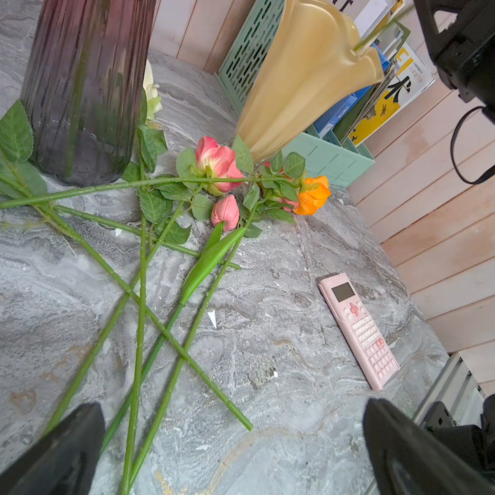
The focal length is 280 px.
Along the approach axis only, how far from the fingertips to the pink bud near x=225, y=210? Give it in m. Approximately 0.272 m.
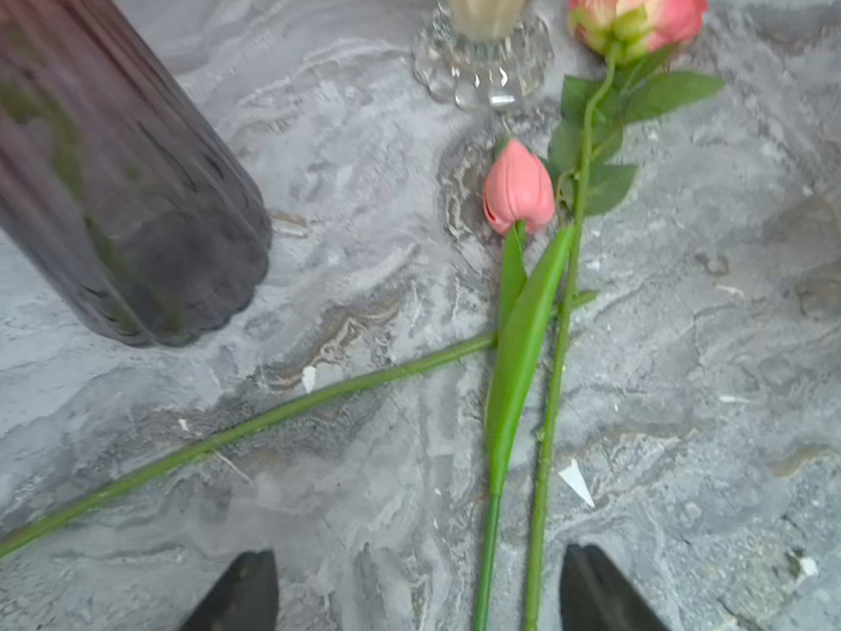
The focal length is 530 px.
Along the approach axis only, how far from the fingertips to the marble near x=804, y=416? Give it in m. Approximately 0.124 m.
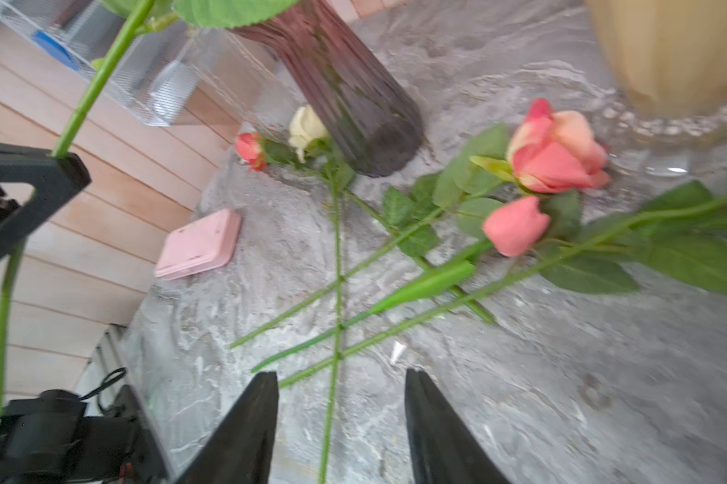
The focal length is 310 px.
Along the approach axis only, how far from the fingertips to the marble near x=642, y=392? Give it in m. Approximately 0.055 m.
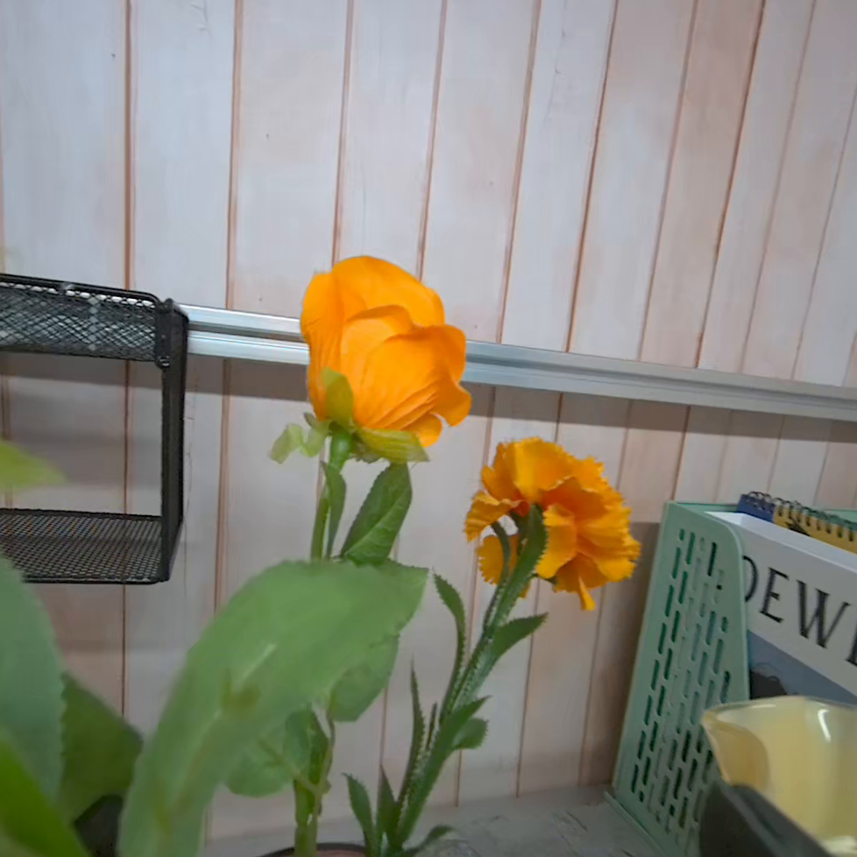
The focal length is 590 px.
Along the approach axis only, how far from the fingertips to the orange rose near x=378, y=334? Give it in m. Approximately 0.140 m.
